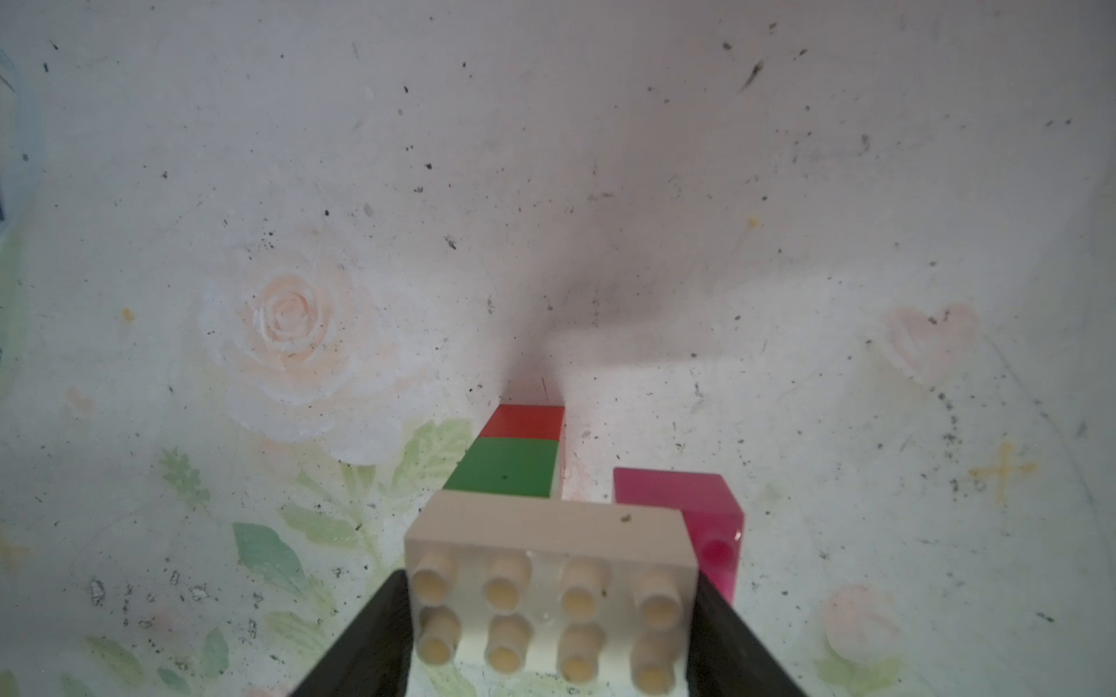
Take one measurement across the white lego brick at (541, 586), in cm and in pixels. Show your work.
Physical size ≈ 5.9 cm
Endpoints: (407, 570), (692, 605)
Apparent size = sqrt((692 - 407)^2 + (605 - 570)^2) = 287 px
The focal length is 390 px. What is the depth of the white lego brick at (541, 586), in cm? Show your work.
Distance = focal length * physical size / apparent size = 390 * 5.9 / 287 = 8.0 cm
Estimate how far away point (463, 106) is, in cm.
16.3
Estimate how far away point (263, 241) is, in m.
0.18
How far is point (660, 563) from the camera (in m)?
0.08
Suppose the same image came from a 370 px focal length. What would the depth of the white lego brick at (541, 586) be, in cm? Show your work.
Distance = focal length * physical size / apparent size = 370 * 5.9 / 287 = 7.6 cm
